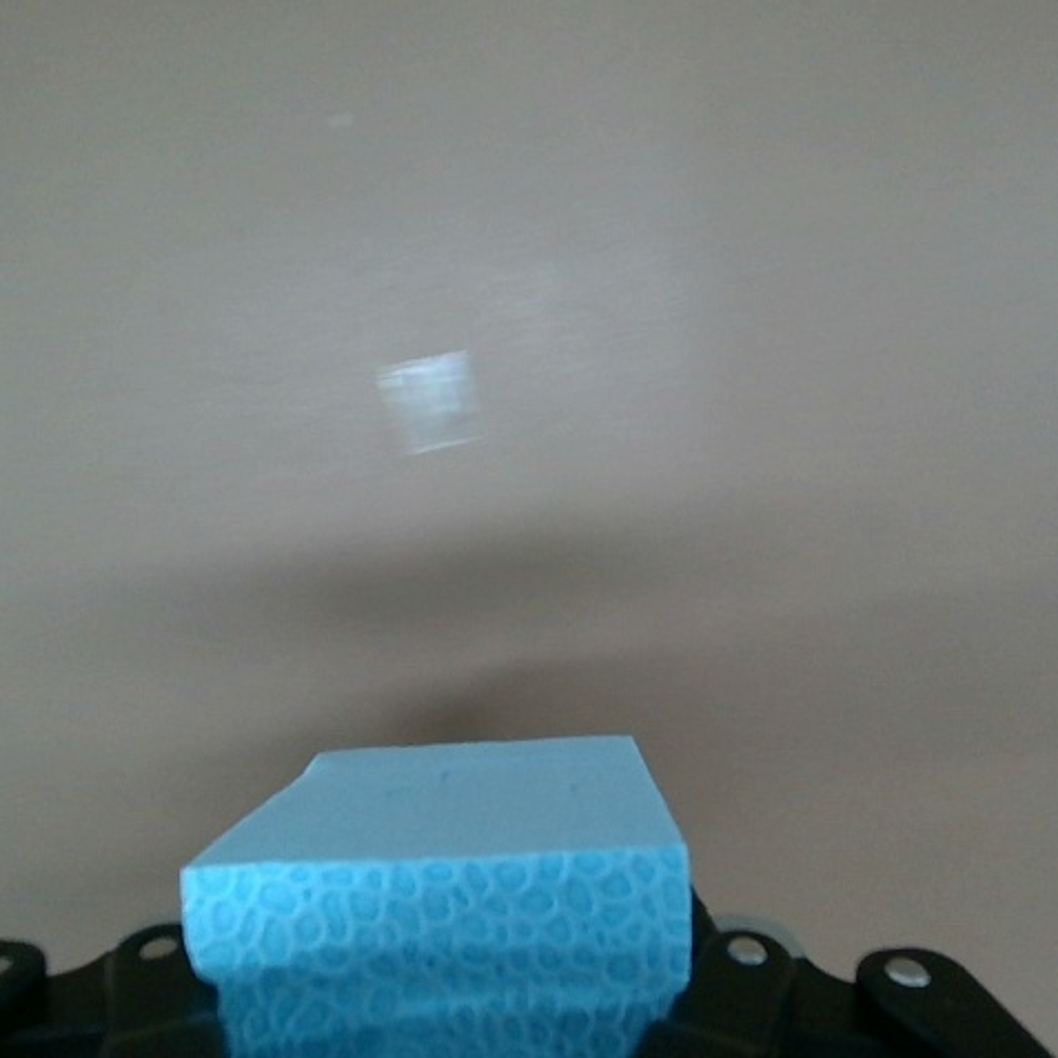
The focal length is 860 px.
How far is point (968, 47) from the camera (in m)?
0.28
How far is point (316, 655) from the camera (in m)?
0.29
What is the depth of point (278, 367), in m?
0.27
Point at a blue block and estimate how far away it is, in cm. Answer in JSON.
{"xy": [446, 901], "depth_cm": 10.3}
